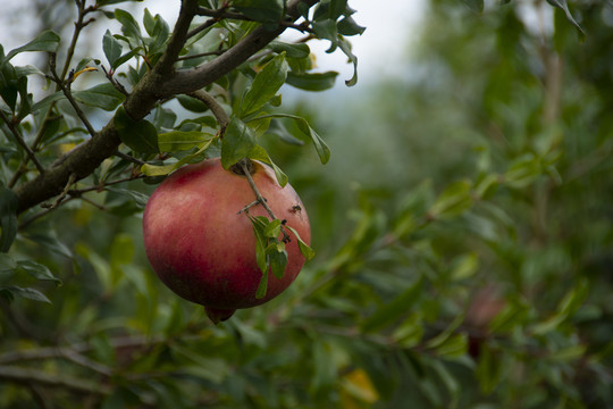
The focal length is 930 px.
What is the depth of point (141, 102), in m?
0.496
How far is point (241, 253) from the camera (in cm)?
49.0
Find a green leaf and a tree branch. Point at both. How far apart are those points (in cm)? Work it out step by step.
Green leaf: at (307, 133), depth ≈ 50.1 cm
Tree branch: at (212, 107), depth ≈ 51.1 cm
Difference in the image plane ≈ 5.4 cm
Depth difference = 51.1 - 50.1 = 1.0 cm
Straight-line distance = √(difference in the image plane² + depth difference²) = √(5.4² + 1.0²) = 5.5 cm
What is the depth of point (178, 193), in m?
0.501
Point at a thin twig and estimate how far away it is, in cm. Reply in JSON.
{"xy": [69, 96], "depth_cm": 51.2}
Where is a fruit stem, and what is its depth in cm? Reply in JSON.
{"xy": [258, 194], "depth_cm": 48.2}
